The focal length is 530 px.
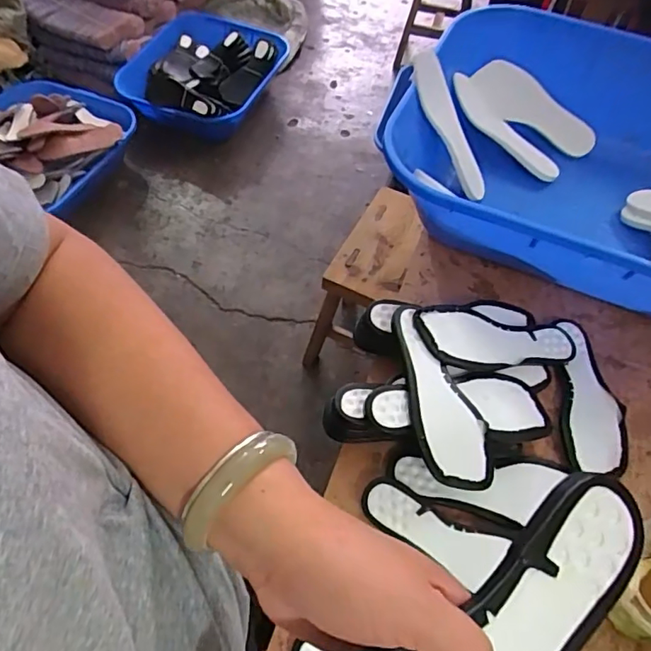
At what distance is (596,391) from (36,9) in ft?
7.854

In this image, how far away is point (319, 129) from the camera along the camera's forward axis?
214.1 cm

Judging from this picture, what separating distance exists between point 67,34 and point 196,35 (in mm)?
478

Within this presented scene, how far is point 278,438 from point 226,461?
1.10 inches

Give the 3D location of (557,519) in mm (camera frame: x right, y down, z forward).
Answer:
(112, 94, 256)

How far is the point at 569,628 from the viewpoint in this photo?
24.7cm

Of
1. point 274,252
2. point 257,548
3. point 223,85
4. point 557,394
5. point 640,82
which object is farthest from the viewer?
point 223,85

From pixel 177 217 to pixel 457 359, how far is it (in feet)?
4.609

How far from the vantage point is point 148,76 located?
6.695ft

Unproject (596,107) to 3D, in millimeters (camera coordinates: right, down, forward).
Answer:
(498, -401, 977)

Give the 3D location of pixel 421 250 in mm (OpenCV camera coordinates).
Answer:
(154, -120, 856)

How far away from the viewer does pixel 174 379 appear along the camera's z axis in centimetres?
27.8

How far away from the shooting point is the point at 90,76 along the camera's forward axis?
2.100 m

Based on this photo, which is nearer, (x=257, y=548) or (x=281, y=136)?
(x=257, y=548)

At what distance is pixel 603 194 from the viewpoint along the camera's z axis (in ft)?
2.976

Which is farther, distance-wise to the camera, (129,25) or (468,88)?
(129,25)

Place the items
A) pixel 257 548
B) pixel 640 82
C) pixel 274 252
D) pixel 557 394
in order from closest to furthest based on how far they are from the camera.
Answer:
pixel 257 548 < pixel 557 394 < pixel 640 82 < pixel 274 252

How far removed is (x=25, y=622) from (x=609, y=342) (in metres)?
0.791

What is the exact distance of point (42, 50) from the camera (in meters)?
2.132

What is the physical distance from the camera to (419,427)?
0.600 m

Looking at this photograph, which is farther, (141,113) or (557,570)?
(141,113)

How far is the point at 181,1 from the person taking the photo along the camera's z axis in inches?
91.62

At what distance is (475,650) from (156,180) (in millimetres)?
1917
